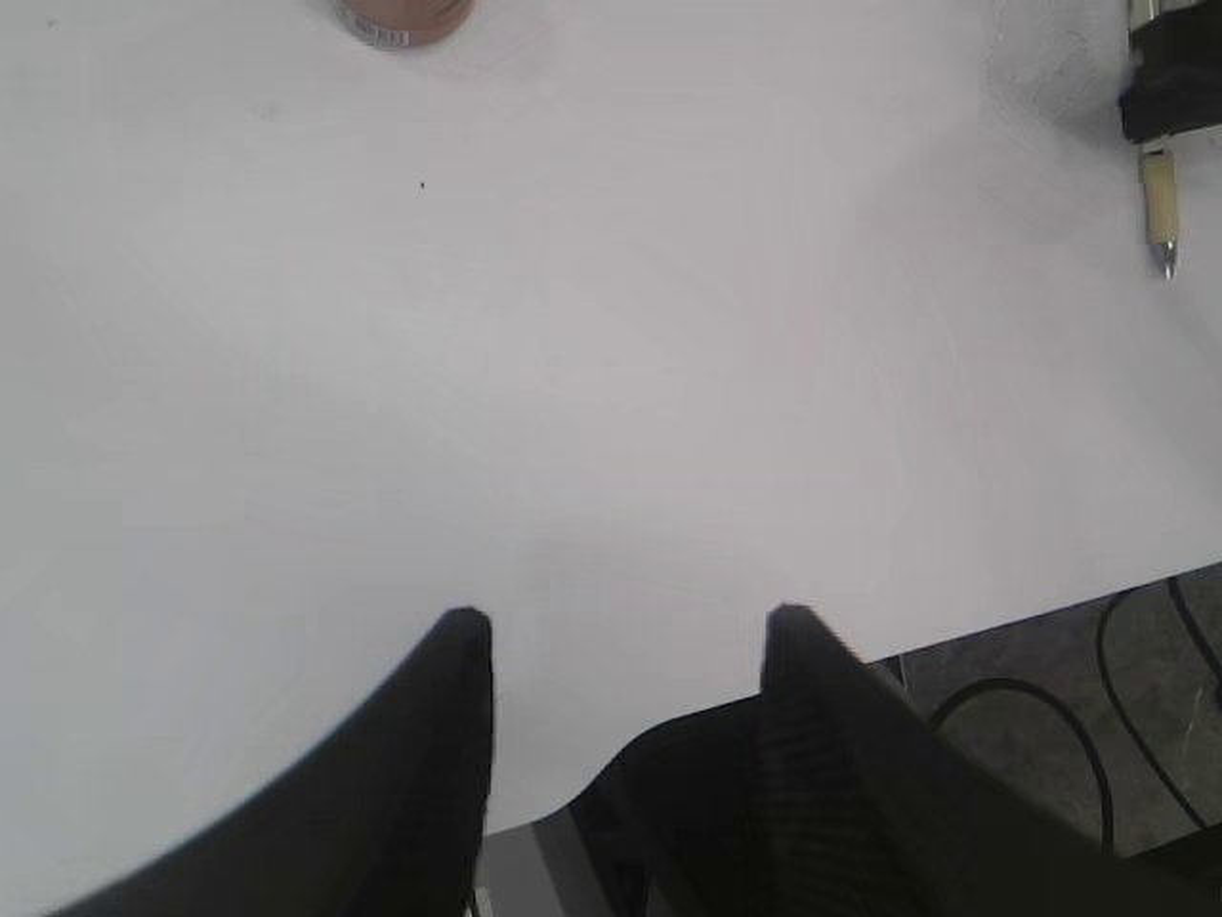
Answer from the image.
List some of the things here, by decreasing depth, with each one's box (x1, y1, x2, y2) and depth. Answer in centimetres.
gold pen: [1128, 0, 1180, 281], 41.0 cm
black object: [1121, 0, 1222, 143], 37.0 cm

